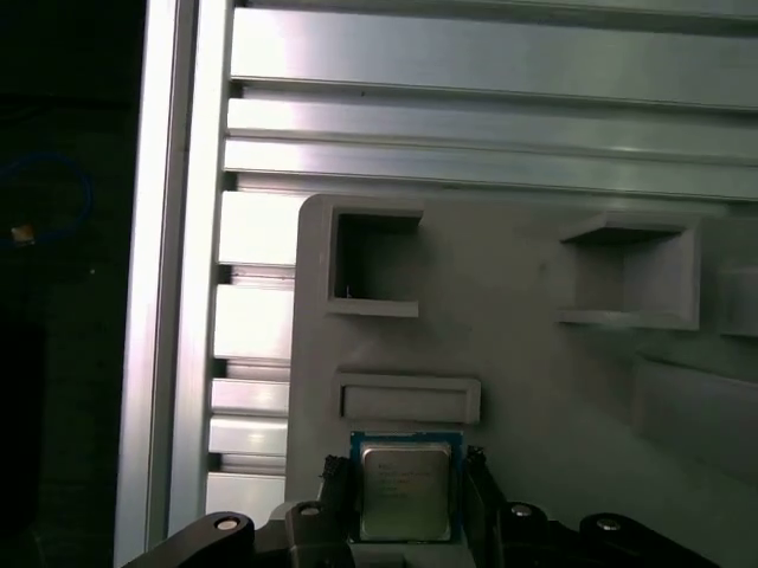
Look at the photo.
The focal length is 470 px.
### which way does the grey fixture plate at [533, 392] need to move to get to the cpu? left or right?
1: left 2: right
1

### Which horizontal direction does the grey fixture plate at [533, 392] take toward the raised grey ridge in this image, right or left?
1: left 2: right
1

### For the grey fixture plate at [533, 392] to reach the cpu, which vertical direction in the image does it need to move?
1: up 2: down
2

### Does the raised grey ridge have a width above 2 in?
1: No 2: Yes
1

